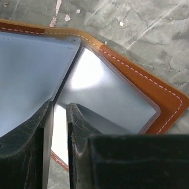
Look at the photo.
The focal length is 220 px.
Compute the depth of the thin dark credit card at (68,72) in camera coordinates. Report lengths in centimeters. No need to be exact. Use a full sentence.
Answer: The thin dark credit card at (68,72) has a depth from the camera of 15 centimeters.
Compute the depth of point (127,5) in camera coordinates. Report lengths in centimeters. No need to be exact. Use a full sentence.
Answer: Point (127,5) has a depth from the camera of 12 centimeters.
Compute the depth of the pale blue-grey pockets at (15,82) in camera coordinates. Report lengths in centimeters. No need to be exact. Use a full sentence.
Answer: The pale blue-grey pockets at (15,82) has a depth from the camera of 14 centimeters.
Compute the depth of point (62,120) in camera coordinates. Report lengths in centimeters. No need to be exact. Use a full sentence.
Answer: Point (62,120) has a depth from the camera of 16 centimeters.
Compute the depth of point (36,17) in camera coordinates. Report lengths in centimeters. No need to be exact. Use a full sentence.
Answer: Point (36,17) has a depth from the camera of 15 centimeters.
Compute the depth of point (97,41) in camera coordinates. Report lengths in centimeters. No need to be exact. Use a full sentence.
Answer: Point (97,41) has a depth from the camera of 13 centimeters.
